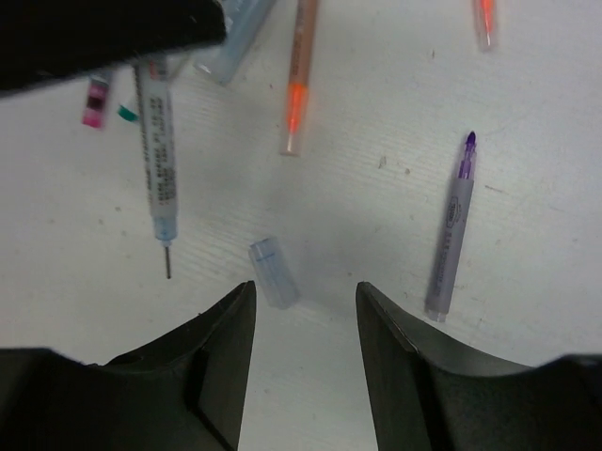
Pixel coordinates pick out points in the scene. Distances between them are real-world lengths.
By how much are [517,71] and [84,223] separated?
0.280 metres

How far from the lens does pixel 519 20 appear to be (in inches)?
7.77

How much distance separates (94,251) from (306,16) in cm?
19.9

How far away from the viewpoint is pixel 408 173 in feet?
0.695

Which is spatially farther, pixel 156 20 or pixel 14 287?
pixel 14 287

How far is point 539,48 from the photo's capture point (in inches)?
7.75

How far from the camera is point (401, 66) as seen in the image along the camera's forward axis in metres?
0.208

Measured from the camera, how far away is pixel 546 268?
20.4cm

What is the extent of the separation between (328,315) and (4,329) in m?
0.234

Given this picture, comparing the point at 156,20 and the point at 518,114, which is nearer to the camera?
the point at 156,20

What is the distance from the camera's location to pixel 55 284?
0.252 m

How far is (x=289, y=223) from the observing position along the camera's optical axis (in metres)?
0.224

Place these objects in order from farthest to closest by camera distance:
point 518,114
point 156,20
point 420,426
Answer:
point 518,114, point 156,20, point 420,426

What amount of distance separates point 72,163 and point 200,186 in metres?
0.092

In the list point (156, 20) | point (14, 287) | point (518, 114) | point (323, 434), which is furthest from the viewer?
point (14, 287)

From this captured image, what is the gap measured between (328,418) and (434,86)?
0.208m

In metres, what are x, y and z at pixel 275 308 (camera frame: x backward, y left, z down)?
(-0.229, 0.021, 0.048)

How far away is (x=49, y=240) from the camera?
0.250m

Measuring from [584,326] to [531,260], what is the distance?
0.047 meters

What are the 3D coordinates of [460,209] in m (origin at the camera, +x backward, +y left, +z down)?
(-0.200, -0.082, -0.012)

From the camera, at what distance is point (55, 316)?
255 millimetres

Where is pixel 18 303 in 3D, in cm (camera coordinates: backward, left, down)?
(-25.8, 20.5, 5.1)

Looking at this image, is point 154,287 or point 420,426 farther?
point 154,287
